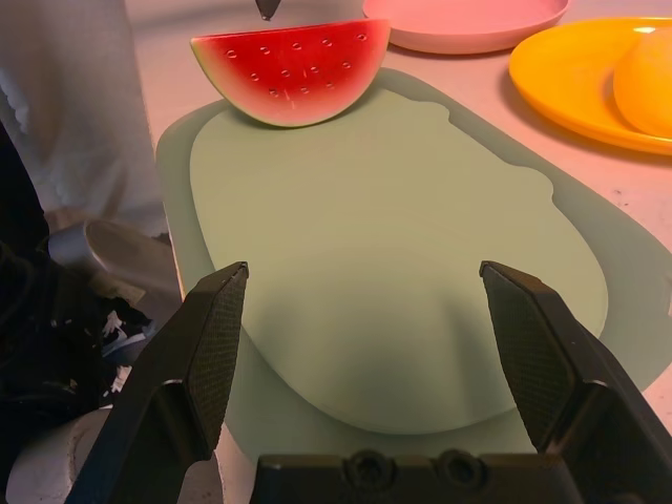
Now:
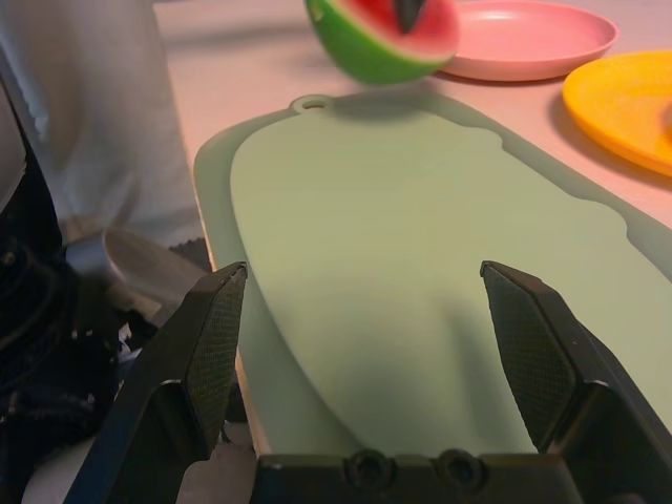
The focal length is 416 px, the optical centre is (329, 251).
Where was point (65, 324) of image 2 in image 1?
[44, 314]
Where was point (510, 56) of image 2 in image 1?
[465, 27]
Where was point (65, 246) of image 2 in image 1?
[48, 238]
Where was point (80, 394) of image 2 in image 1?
[62, 379]
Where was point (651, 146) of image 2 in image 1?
[588, 114]
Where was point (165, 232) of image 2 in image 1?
[155, 219]
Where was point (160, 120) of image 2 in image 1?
[140, 107]
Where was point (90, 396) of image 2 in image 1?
[72, 381]
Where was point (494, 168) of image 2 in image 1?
[436, 143]
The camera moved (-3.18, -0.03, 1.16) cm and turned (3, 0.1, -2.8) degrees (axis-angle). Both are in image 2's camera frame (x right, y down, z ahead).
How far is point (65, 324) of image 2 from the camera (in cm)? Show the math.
Same point in image 1: (44, 314)
Lens distortion: small
With the camera's turn undone = (44, 314) rotated by (-3, -0.1, 2.8) degrees = (37, 322)
Disparity in x = 37 - 65 = -28 px
Pixels from centre = 37 - 329 = -292 px
Depth = (focal length · move right - pixels from centre · move ahead) / disparity = (416 · (-3.18) - (-292) · 1.16) / (-28) = (-1322.88 - (-338.72)) / (-28) = -984.16 / (-28) = 35.1 cm
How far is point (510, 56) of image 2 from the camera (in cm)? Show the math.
Same point in image 1: (465, 27)
Lens distortion: small
With the camera's turn undone = (465, 27) rotated by (-3, -0.1, 2.8) degrees = (471, 61)
Disparity in x = 471 - 510 = -39 px
Pixels from centre = 471 - 329 = 142 px
Depth = (focal length · move right - pixels from centre · move ahead) / disparity = (416 · (-3.18) - 142 · 1.16) / (-39) = (-1322.88 - 164.72) / (-39) = -1487.6 / (-39) = 38.1 cm
